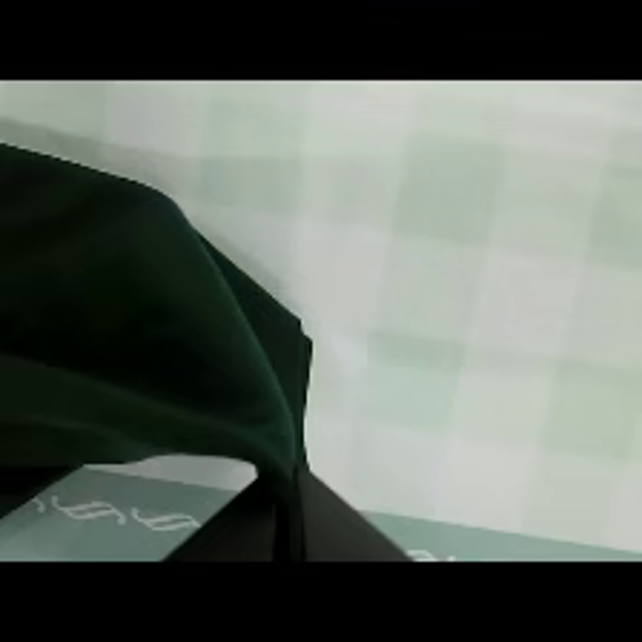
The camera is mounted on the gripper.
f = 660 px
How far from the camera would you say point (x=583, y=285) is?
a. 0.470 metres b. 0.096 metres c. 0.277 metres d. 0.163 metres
c.
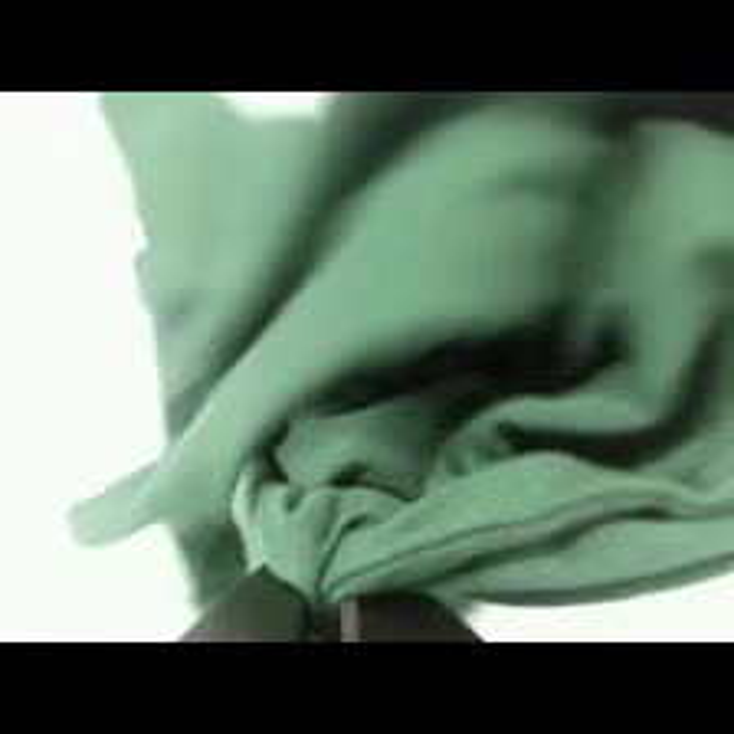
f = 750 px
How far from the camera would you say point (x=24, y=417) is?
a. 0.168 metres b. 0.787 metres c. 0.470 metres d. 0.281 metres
c.
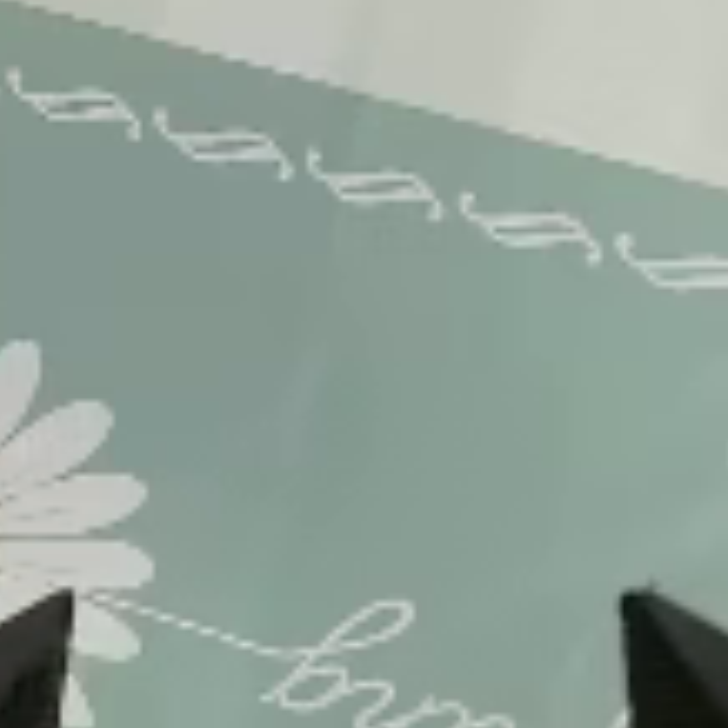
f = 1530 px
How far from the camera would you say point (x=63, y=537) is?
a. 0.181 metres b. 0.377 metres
b.
